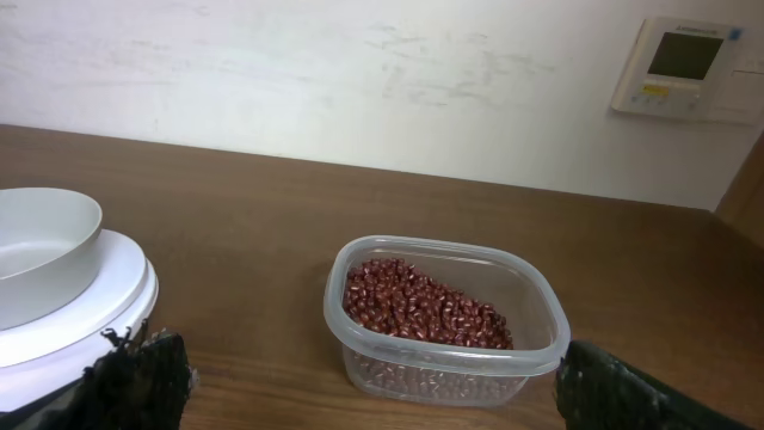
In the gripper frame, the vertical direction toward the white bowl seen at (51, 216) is down.
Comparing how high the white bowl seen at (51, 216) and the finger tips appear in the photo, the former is higher.
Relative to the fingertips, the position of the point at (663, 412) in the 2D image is lower.
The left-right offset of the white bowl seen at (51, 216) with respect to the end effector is 26 cm to the left.
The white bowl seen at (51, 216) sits 30 cm from the camera.
